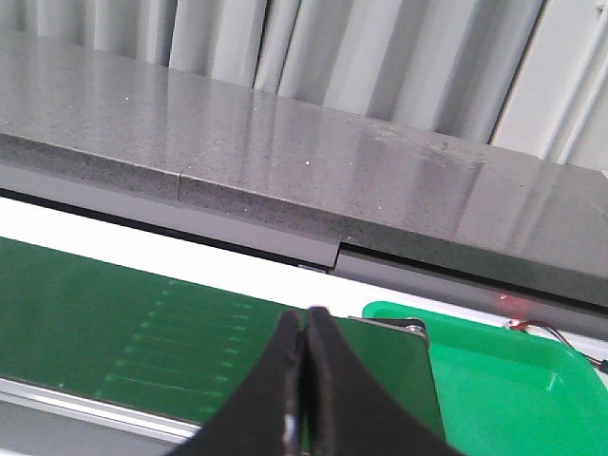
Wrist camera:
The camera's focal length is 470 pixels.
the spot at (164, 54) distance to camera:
115.8 centimeters
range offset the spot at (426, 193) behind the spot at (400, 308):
18.5 centimeters
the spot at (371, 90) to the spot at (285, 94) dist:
20.8 centimeters
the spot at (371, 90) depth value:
110.7 centimeters
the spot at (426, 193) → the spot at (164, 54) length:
77.0 centimeters
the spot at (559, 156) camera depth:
113.0 centimeters
